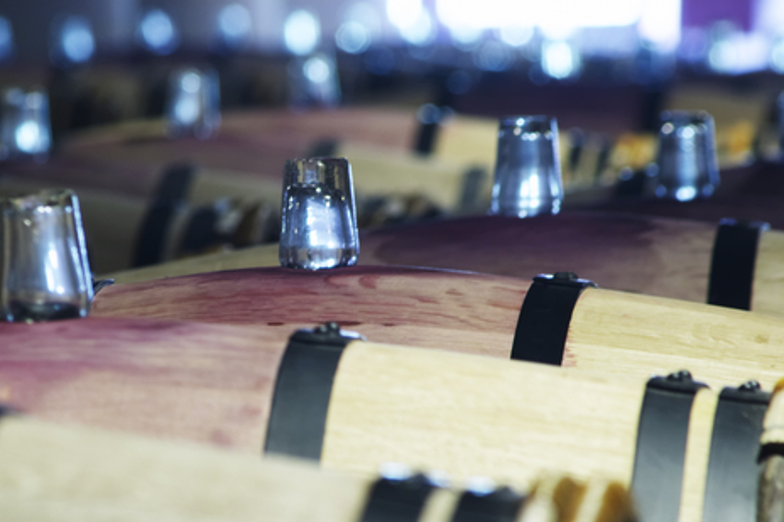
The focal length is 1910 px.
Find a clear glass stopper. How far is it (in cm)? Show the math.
Position in the image: (43, 259)
Endpoints: (43, 191), (43, 320)
Size in pixels = 320 - 191 = 129 px
Real size ≈ 8.6 cm
Depth = focal length * real size / size in pixels = 1910 * 8.6 / 129 = 127.3 cm
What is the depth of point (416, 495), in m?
1.01
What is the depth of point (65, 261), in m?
1.27
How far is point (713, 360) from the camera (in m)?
1.35
